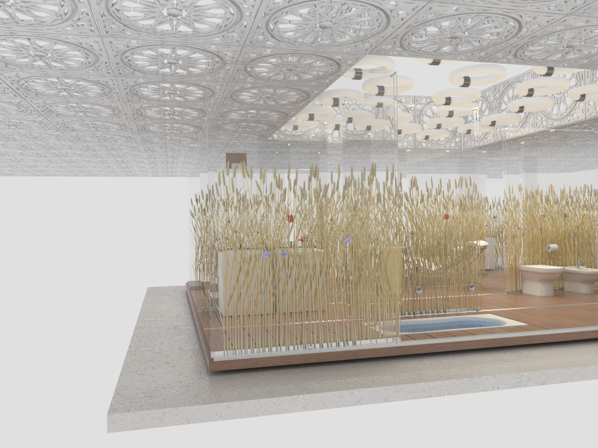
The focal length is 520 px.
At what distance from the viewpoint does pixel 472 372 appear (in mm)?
4533

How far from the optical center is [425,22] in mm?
4230

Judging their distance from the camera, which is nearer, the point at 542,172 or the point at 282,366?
the point at 282,366

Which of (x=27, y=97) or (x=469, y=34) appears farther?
(x=27, y=97)

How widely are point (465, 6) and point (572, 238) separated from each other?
583 centimetres

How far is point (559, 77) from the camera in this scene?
7073 millimetres

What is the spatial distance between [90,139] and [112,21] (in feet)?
20.1

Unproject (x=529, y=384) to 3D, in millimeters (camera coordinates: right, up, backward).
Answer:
(2019, -1402, -4528)

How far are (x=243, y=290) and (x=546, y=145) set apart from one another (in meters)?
6.10

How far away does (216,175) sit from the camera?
178 inches

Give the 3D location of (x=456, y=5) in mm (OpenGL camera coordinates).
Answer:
(1191, 1649, -3904)

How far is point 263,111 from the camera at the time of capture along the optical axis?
182 inches

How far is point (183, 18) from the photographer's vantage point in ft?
13.4

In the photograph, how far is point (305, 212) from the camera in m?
4.73

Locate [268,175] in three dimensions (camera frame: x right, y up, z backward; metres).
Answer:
(-0.27, 0.44, -4.64)

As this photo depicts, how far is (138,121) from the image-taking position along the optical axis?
8055mm

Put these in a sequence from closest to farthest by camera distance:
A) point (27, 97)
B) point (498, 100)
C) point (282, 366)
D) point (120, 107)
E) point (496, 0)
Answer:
point (496, 0), point (282, 366), point (27, 97), point (120, 107), point (498, 100)

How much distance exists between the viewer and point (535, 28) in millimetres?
4402

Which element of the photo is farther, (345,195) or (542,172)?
(542,172)

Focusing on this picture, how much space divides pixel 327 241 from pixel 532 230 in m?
4.87

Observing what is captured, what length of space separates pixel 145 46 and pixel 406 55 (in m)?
2.48

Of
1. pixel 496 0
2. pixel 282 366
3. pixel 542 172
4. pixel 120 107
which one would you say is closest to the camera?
pixel 496 0

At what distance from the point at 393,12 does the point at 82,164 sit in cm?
1152
